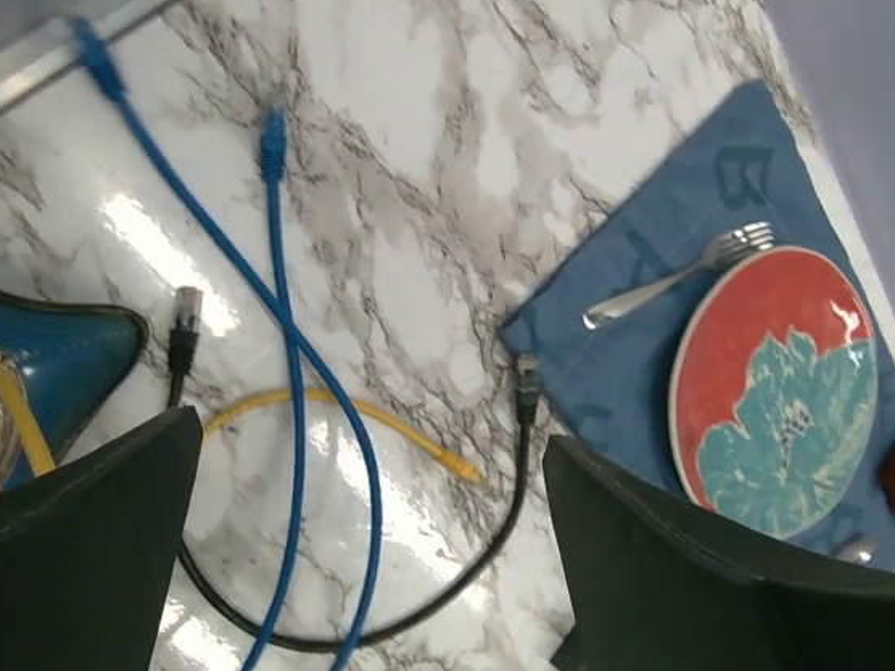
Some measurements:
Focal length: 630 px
How far should the end effector advance along its axis to be level with the teal star-shaped dish at (36, 330)?
Answer: About 102 millimetres.
Would you need to slide right to line up with the teal star-shaped dish at (36, 330)?
Answer: No.
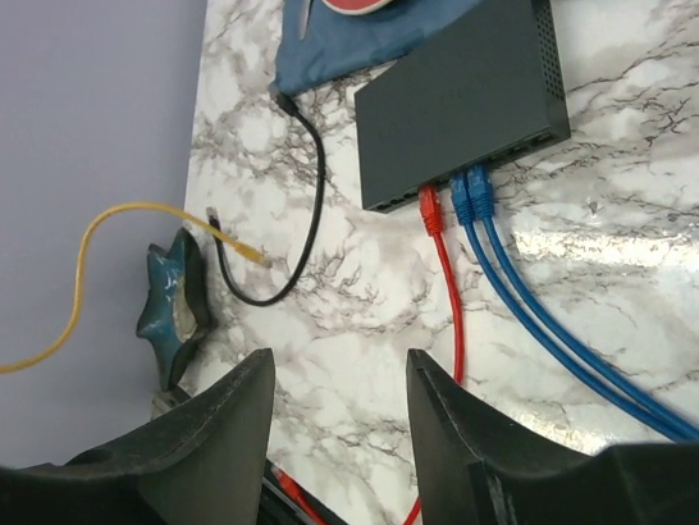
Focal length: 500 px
How far should the end effector advance along its axis to be level with the switch at (458, 94)?
Answer: About 226 millimetres.
Would you need to slide right to line up with the switch at (458, 94)?
Answer: Yes.
